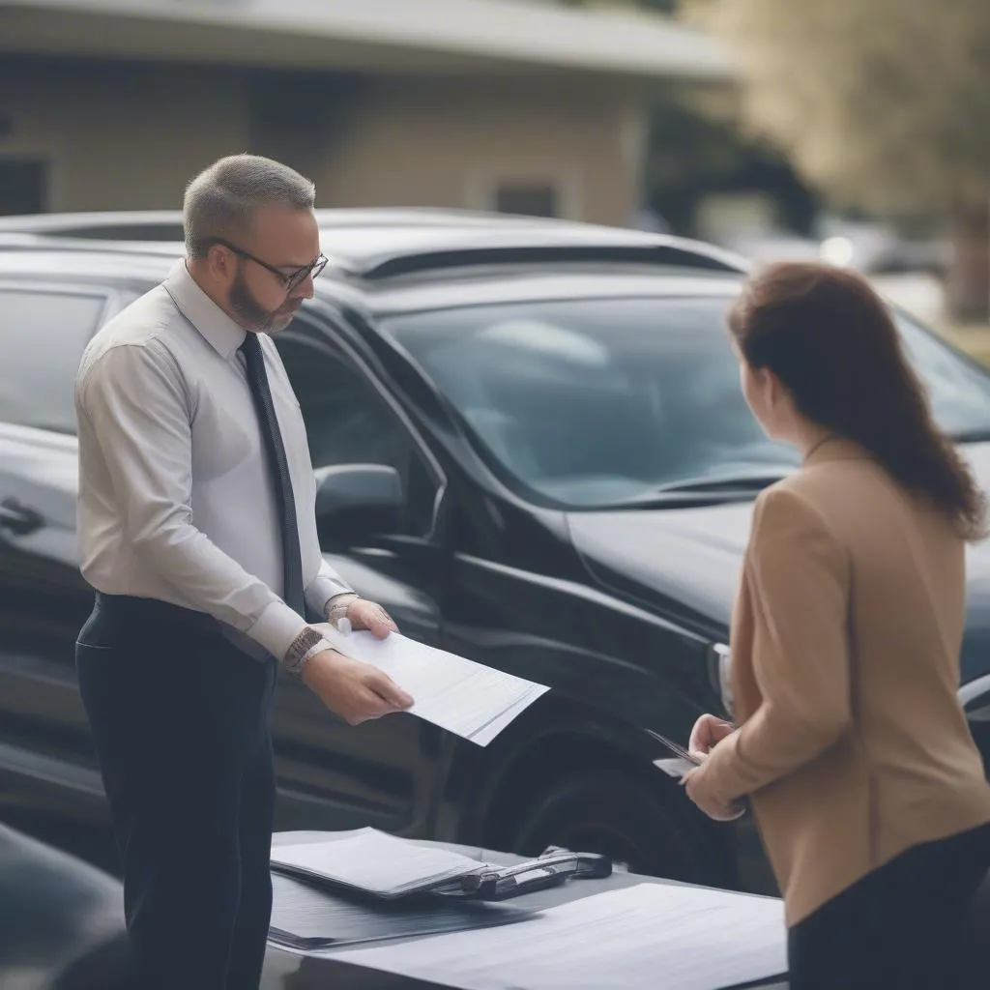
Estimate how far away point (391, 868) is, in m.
5.628
